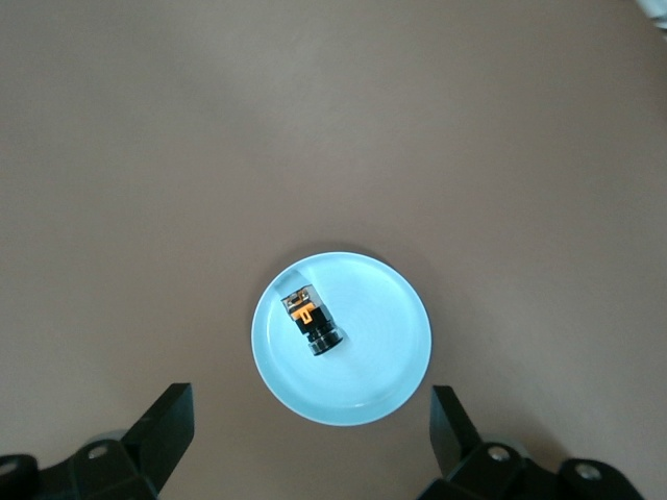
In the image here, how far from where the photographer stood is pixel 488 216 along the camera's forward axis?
409mm

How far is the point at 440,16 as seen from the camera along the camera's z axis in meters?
0.39

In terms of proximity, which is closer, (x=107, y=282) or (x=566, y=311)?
(x=566, y=311)

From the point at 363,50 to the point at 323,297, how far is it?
25.3cm

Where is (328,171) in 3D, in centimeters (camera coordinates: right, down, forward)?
(-0.8, -8.6, 41.7)

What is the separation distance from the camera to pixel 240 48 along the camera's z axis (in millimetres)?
408

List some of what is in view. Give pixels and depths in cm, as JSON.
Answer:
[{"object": "switch", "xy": [311, 322], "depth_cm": 39.8}]

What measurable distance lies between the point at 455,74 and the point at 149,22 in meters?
0.32

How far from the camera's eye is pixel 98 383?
467mm

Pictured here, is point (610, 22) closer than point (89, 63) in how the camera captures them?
Yes

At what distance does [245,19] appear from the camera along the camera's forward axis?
0.40 meters

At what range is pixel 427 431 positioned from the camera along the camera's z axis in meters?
0.44

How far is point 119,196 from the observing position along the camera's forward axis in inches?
17.20

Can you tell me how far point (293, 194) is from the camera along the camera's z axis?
0.42 metres

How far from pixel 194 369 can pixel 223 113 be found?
11.14 inches

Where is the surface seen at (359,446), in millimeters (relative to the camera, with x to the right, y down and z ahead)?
(25, 215, 451)

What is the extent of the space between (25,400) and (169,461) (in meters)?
0.48
